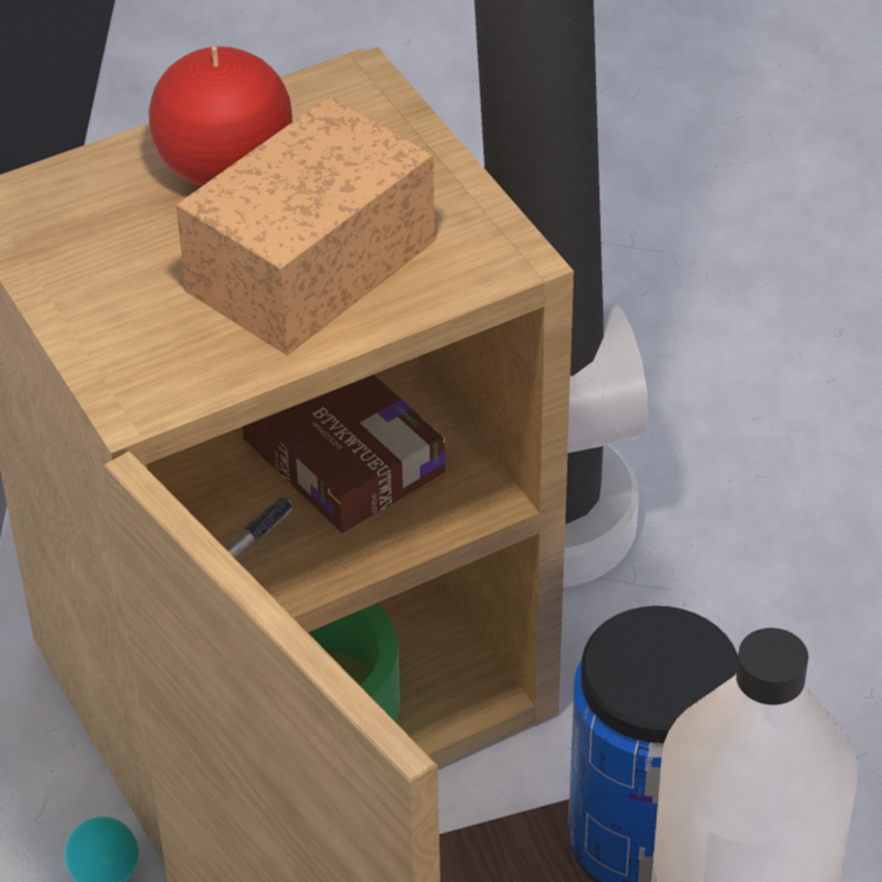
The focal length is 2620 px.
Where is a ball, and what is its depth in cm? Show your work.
Pixel: (101, 851)
Opposite edges: (64, 849), (138, 849)
Apparent size = 138 - 64 = 74 px
Actual size ≈ 3.9 cm
Distance = focal length · actual size / apparent size = 2620 · 3.9 / 74 = 138.1 cm
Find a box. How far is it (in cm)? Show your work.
Pixel: (307, 223)
Opposite edges: (203, 301), (409, 142)
Apparent size = √((409 - 203)² + (301 - 142)²) = 260 px
Actual size ≈ 12.2 cm
Distance = focal length · actual size / apparent size = 2620 · 12.2 / 260 = 122.9 cm
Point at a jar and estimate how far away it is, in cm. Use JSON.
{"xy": [632, 728], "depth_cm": 130.6}
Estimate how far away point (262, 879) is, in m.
1.26
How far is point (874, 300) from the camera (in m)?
1.73
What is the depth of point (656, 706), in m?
1.31
